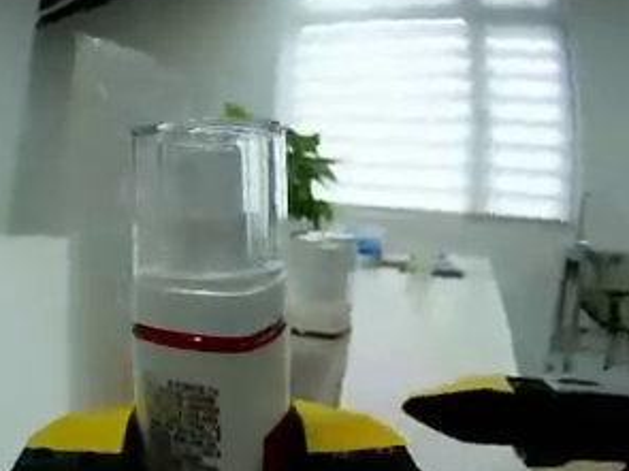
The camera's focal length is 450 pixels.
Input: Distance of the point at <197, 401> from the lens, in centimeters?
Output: 7.8
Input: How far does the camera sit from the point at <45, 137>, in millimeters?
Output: 3189
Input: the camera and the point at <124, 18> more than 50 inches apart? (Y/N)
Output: Y
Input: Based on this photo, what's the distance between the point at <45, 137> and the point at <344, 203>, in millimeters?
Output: 2549
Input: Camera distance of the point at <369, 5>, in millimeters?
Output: 2389
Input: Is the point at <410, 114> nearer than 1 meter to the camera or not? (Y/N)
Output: N
